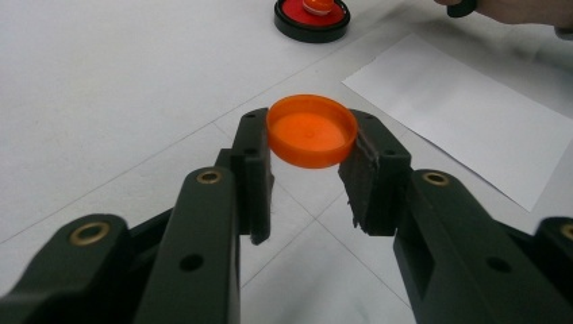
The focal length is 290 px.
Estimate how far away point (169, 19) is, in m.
0.26
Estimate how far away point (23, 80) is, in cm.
19.9
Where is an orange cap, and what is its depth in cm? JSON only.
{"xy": [311, 124], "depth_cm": 10.8}
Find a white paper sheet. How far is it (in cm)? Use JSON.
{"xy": [506, 137], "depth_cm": 20.9}
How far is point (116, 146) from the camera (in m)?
0.18
